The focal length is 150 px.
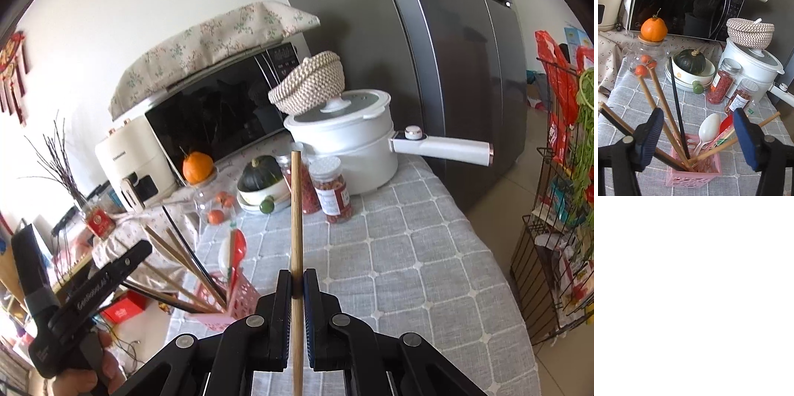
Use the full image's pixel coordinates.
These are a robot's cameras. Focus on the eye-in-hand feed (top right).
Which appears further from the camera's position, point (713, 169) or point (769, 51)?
point (769, 51)

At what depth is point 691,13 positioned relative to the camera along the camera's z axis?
0.474 meters

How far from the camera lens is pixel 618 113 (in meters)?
0.321

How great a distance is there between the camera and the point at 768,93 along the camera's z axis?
26.67 inches

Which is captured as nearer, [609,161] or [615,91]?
[609,161]

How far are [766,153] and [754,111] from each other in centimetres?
46.2

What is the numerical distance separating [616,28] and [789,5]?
2.542 feet

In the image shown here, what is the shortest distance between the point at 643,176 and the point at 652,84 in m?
0.281

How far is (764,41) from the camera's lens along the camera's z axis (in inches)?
15.64

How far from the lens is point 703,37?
22.73 inches

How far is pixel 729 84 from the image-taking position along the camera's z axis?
42.3cm

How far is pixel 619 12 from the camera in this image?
0.434 m

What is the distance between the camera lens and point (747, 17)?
0.694 metres

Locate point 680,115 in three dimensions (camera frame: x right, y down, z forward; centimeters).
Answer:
(-2.4, 2.7, 22.5)

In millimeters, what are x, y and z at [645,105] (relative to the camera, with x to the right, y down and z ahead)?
(-134, 22, 374)

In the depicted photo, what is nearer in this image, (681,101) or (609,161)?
(609,161)

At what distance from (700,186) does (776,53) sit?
63.7cm
